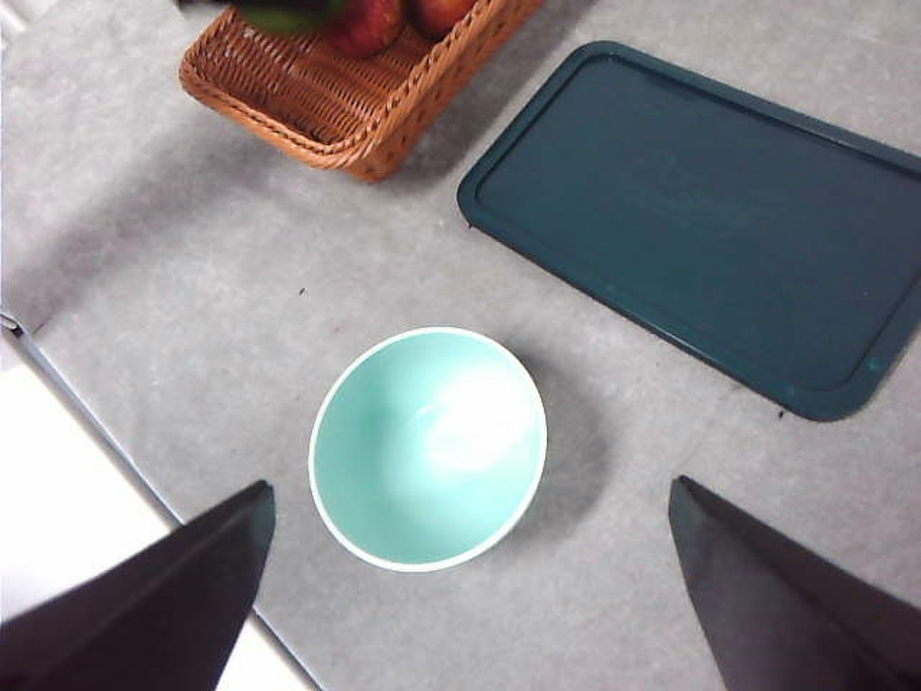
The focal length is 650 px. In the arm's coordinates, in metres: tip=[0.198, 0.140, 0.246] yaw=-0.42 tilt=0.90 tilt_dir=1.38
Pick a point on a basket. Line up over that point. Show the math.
Basket: pixel (334, 111)
Where the gripper would land: (601, 620)
Gap right in the picture: about -0.163 m
Gap up in the picture: about 0.353 m
Picture right, in the arm's axes = (cos(yaw), sin(yaw)) = (cos(-0.42), sin(-0.42)) = (0.913, -0.408)
Picture up, in the arm's axes = (-sin(yaw), cos(yaw)) = (0.408, 0.913)
Move = gap right * picture right + gap up * picture up = -0.163 * (0.913, -0.408) + 0.353 * (0.408, 0.913) = (-0.005, 0.389) m
Goal = tip + move = (0.198, 0.140) + (-0.005, 0.389) = (0.193, 0.529) m
Length of the move = sqrt((-0.005)^2 + 0.389^2) = 0.389 m
Already lined up (within 0.02 m)? 0.389 >= 0.02, so no
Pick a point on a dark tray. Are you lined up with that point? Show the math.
Dark tray: pixel (750, 229)
Where the gripper would land: (601, 620)
Gap right in the picture: about 0.103 m
Gap up in the picture: about 0.203 m
Picture right, in the arm's axes = (cos(yaw), sin(yaw)) = (cos(-0.42), sin(-0.42)) = (0.913, -0.408)
Picture up, in the arm's axes = (-sin(yaw), cos(yaw)) = (0.408, 0.913)
Move = gap right * picture right + gap up * picture up = 0.103 * (0.913, -0.408) + 0.203 * (0.408, 0.913) = (0.177, 0.143) m
Goal = tip + move = (0.198, 0.140) + (0.177, 0.143) = (0.375, 0.283) m
Length of the move = sqrt(0.177^2 + 0.143^2) = 0.228 m
Lined up (within 0.02 m)? 0.228 >= 0.02, so no
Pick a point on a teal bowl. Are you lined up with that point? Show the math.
Teal bowl: pixel (429, 435)
Where the gripper would land: (601, 620)
Gap right in the picture: about -0.088 m
Gap up in the picture: about 0.099 m
Picture right, in the arm's axes = (cos(yaw), sin(yaw)) = (cos(-0.42), sin(-0.42)) = (0.913, -0.408)
Picture up, in the arm's axes = (-sin(yaw), cos(yaw)) = (0.408, 0.913)
Move = gap right * picture right + gap up * picture up = -0.088 * (0.913, -0.408) + 0.099 * (0.408, 0.913) = (-0.040, 0.126) m
Goal = tip + move = (0.198, 0.140) + (-0.040, 0.126) = (0.158, 0.266) m
Length of the move = sqrt((-0.040)^2 + 0.126^2) = 0.132 m
Lined up (within 0.02 m)? 0.132 >= 0.02, so no
